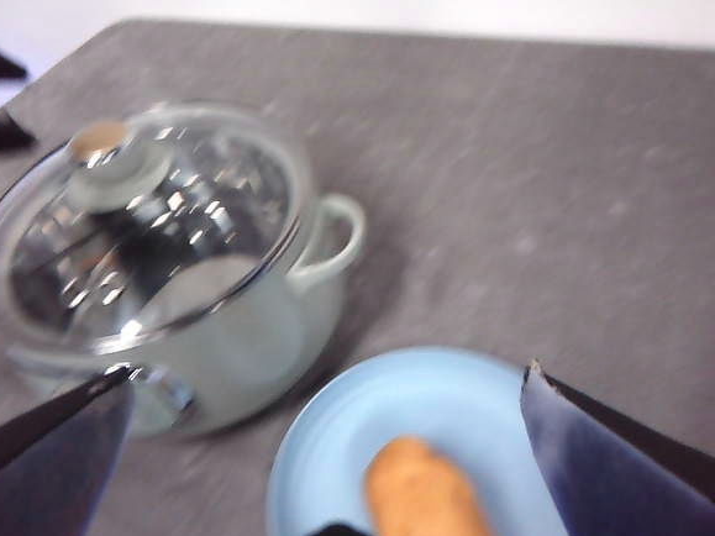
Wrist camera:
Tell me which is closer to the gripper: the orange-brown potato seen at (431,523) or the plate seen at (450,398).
orange-brown potato
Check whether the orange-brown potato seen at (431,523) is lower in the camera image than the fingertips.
yes
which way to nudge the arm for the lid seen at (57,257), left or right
left
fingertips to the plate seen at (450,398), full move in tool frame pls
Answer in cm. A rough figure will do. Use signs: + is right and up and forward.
9, -15, 22
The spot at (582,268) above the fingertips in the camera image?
yes
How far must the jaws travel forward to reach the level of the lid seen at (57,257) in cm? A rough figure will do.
29
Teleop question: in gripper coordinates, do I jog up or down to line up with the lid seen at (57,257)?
down
